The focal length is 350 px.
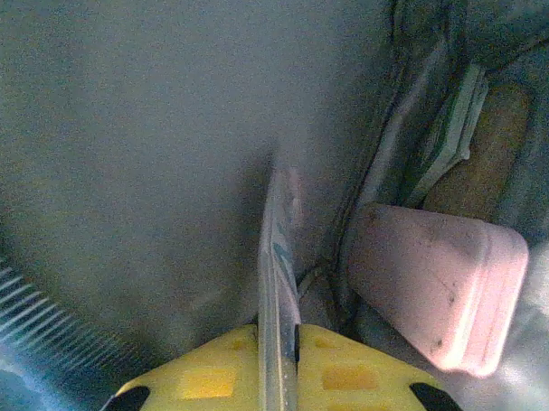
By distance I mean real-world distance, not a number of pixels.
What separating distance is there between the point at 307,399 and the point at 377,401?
1.2 cm

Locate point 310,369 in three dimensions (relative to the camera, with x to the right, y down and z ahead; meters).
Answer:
(0.007, 0.032, 0.067)

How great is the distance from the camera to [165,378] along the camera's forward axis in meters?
0.07

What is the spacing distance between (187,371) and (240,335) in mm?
17

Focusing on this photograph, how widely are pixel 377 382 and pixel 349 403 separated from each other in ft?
0.04

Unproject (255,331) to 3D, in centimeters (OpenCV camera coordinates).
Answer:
(-0.5, 3.0, 8.5)

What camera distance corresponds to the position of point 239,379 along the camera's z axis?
6.5cm

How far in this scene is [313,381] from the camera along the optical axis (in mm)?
63

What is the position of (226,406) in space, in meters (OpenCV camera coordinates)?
(-0.008, 0.033, 0.057)

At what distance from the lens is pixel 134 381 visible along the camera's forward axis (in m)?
0.06

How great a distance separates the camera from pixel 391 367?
0.07 meters

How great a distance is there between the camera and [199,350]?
7.6 cm

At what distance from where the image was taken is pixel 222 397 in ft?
0.20

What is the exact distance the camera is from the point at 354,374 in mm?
70

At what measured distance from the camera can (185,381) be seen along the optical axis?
0.221 ft
